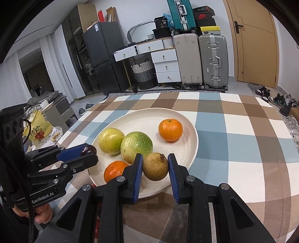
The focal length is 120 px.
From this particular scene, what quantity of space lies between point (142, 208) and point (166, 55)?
1.87 metres

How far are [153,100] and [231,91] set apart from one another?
1635 mm

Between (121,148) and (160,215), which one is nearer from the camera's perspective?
(160,215)

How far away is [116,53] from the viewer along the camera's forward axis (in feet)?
5.50

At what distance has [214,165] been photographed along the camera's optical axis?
0.17 m

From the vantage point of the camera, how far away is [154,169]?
0.340ft

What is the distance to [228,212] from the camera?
0.04 metres

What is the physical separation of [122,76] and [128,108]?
2050 millimetres

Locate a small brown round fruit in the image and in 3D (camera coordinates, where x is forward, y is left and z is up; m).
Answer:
(155, 166), at (0.104, 0.000, -0.035)

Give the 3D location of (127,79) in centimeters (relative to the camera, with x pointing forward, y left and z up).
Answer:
(221.8, 57.3, 104.7)

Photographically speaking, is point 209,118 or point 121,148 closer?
point 121,148

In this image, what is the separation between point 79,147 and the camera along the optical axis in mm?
142

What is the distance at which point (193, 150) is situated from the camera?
180mm

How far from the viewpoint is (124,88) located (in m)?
2.26

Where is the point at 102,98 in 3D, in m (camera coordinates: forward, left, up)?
(2.314, 1.171, 0.673)

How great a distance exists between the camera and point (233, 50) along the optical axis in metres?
1.32

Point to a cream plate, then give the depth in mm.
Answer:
(149, 115), 307 mm

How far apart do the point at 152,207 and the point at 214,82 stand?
1.79m

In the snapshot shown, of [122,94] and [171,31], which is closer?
[171,31]
